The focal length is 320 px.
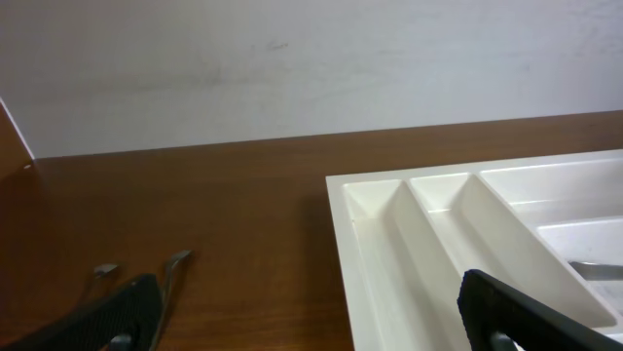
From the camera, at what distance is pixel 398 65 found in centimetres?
56.5

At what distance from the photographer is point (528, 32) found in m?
0.546

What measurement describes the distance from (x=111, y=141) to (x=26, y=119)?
154mm

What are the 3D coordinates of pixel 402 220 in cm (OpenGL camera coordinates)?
(10.3, -5.1, -36.4)

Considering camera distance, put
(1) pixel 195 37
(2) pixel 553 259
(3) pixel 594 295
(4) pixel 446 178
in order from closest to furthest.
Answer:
(3) pixel 594 295 → (2) pixel 553 259 → (4) pixel 446 178 → (1) pixel 195 37

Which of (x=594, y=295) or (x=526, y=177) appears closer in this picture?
(x=594, y=295)

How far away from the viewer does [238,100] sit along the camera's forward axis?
0.587m

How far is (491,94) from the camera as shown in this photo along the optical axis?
59.5 cm

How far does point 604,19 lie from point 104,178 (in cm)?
89.8

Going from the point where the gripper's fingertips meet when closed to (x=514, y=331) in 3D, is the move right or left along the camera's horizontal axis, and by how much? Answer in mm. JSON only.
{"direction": "right", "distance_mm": 47}

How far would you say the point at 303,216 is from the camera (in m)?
0.401

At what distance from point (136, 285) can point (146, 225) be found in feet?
1.202

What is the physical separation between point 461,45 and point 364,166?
286 millimetres

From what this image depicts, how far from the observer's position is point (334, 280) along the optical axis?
30.8cm

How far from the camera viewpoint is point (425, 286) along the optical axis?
297 mm

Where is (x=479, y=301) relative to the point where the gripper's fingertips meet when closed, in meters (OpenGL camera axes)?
(0.046, 0.000, 0.010)

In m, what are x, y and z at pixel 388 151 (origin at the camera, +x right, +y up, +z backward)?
(0.129, 0.042, -0.536)

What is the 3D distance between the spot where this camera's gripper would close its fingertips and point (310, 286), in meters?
0.221

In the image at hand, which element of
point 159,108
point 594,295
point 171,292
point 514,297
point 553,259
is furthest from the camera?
point 159,108

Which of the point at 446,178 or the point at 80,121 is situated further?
the point at 80,121

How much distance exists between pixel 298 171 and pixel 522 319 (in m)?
0.441

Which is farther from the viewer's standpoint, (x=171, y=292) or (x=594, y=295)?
(x=171, y=292)

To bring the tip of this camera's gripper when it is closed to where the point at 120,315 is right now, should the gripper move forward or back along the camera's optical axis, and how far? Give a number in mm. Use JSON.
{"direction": "back", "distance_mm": 19}

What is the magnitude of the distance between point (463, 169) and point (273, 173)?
0.274m

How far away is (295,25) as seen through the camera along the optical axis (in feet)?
1.740

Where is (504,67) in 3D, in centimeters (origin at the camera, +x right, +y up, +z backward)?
(35.2, 19.8, -57.4)

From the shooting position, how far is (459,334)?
0.821 ft
